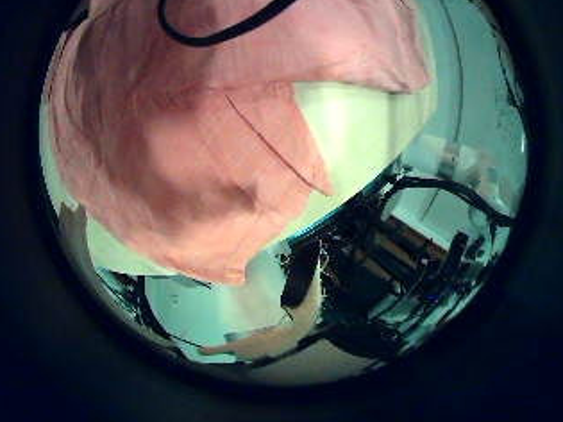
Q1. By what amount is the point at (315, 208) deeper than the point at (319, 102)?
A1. about 0.072 m

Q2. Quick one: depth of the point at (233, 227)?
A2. about 0.113 m

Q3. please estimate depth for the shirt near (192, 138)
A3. about 0.057 m

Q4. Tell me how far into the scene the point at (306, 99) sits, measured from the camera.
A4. about 0.063 m

